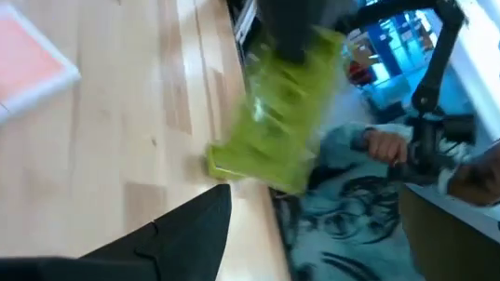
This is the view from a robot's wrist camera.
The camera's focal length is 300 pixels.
<question>After going 8.9mm forward, am I still short of the yellow-green brick at [276, 115]? Yes or no?</question>
<answer>Yes.</answer>
<question>What planar move lines the claw up with the yellow-green brick at [276, 115], no forward motion? A rough figure will do.</question>
<answer>Shift it 17mm to the left and 26mm up.</answer>
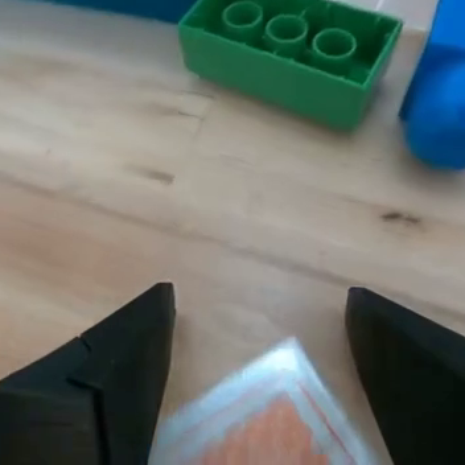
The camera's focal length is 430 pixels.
<question>After going 100mm forward, am I still short of the green brick at [289, 54]? Yes or no?</question>
<answer>No.</answer>
<question>What planar move lines the claw up with the green brick at [289, 54], no forward motion? A rough figure will do.</question>
<answer>Shift it 11mm to the right and 60mm up.</answer>
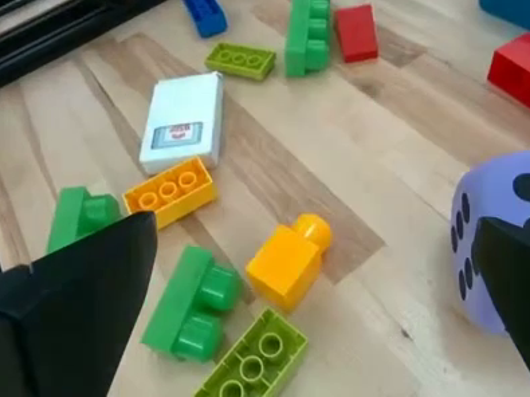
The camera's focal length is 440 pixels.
<question>After going 260mm forward, am I still short of the orange brick at [287, 255]? Yes or no?</question>
<answer>No.</answer>
<question>What planar move lines the claw up with the orange brick at [287, 255], no forward motion? A rough figure will do.</question>
<answer>Shift it 5mm to the left and 94mm down.</answer>
